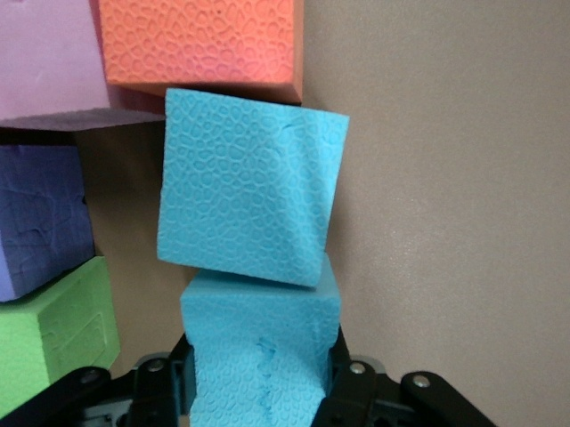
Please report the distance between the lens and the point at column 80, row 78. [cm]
11.1 centimeters
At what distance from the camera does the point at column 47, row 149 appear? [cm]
15.5 centimeters
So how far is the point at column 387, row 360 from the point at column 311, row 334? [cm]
8.9 centimeters
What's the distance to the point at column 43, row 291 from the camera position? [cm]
15.0 centimeters
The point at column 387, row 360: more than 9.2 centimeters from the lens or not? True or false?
true
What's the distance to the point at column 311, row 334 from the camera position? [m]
0.125 meters
